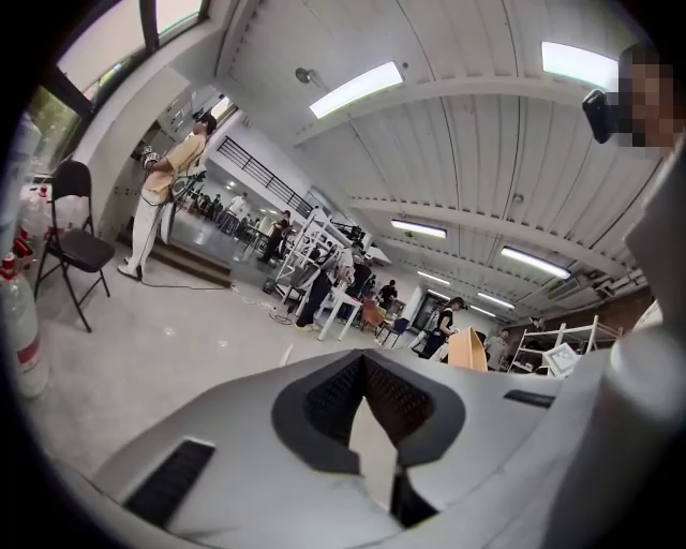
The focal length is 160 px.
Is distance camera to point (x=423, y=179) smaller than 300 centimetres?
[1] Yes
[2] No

1

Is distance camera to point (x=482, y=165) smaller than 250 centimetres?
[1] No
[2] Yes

2

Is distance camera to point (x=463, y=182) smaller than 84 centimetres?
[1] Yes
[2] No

2

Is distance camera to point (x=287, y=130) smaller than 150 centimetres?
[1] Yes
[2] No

2

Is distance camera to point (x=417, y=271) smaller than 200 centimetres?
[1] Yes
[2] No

2

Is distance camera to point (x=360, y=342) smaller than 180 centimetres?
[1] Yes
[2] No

2

